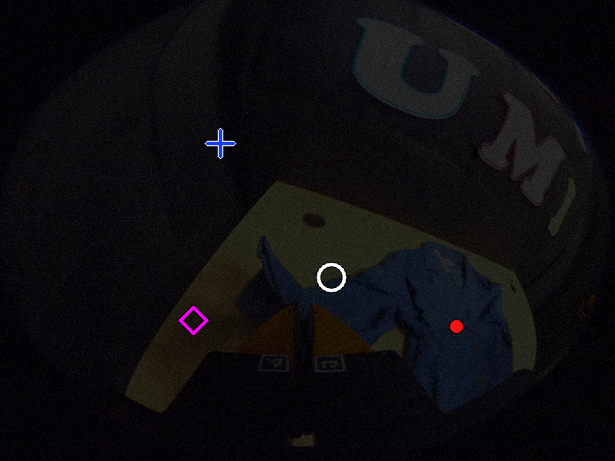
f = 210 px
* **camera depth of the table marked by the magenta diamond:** 221 millimetres.
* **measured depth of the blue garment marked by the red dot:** 283 millimetres.
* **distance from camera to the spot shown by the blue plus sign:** 520 millimetres.
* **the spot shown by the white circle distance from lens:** 353 millimetres.
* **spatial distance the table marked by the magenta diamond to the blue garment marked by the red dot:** 462 millimetres.
